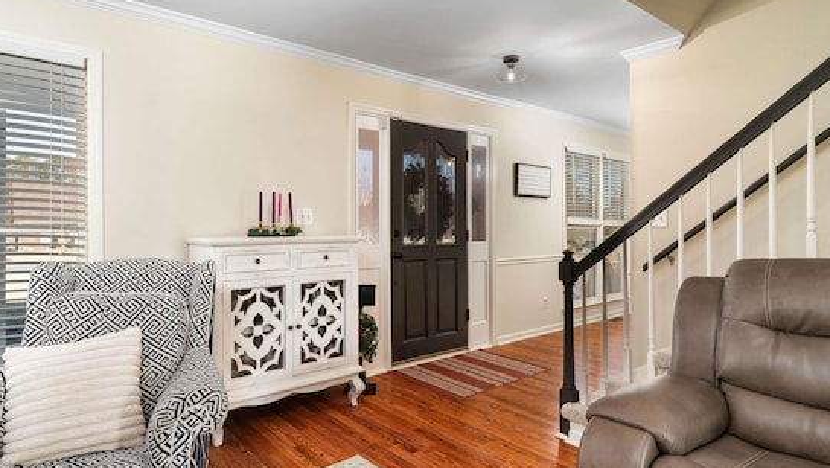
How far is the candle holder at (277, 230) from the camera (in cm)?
290.7
